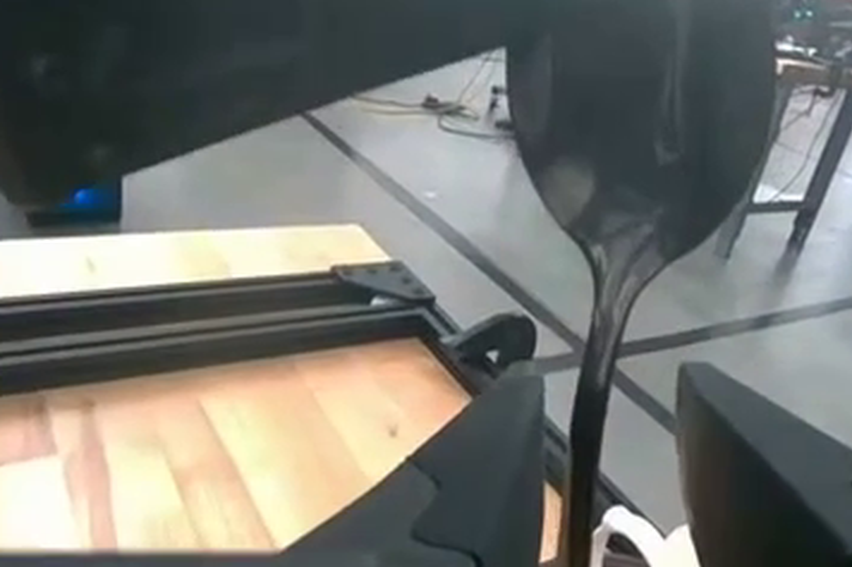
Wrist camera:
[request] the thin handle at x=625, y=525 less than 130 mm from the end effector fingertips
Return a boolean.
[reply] False
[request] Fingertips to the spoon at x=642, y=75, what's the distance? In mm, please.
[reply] About 51 mm from the spoon at x=642, y=75.
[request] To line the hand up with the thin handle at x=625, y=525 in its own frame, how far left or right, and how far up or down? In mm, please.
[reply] Go 24 mm to the right and 152 mm down.
